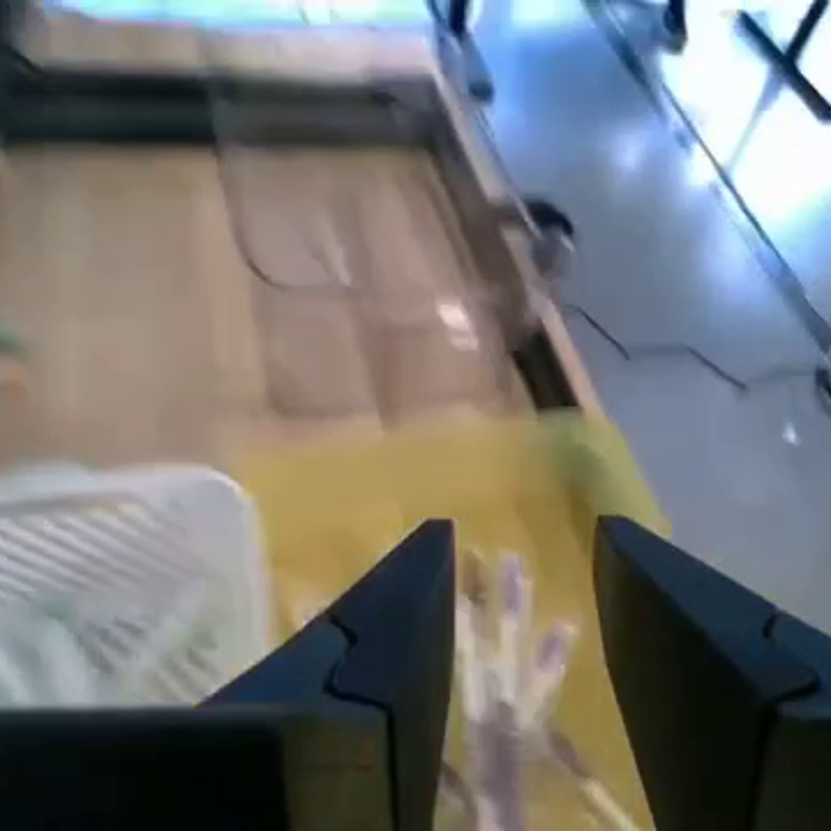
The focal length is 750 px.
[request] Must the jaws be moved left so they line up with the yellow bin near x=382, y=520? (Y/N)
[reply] Y
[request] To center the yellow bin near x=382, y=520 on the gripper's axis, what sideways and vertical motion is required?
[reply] 5.4 cm left and 13.2 cm down
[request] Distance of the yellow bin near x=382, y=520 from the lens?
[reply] roughly 38.7 cm
